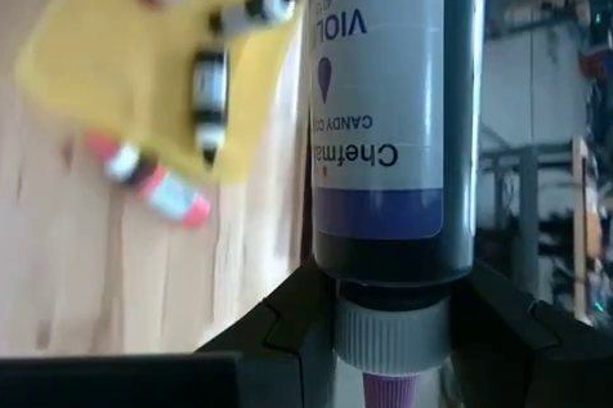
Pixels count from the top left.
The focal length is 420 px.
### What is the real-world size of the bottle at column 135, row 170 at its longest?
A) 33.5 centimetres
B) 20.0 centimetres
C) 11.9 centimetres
C) 11.9 centimetres

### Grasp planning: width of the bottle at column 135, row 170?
2.9 centimetres

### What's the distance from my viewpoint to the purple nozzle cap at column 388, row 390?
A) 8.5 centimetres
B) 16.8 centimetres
A) 8.5 centimetres

